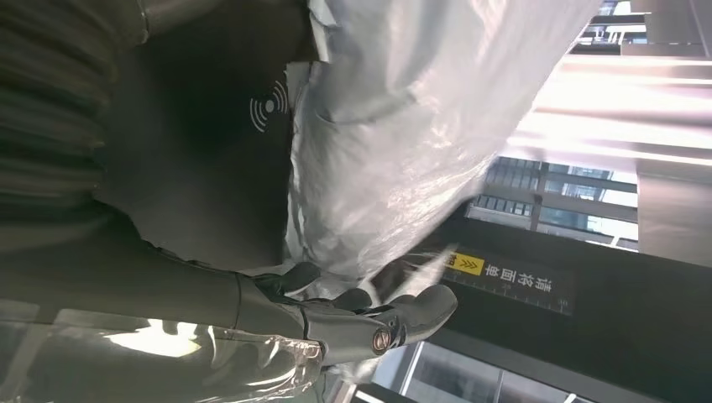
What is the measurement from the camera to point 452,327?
1.021 ft

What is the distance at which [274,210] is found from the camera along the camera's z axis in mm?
366

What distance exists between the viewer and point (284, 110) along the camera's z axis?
1.163ft

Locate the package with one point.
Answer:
[404, 126]
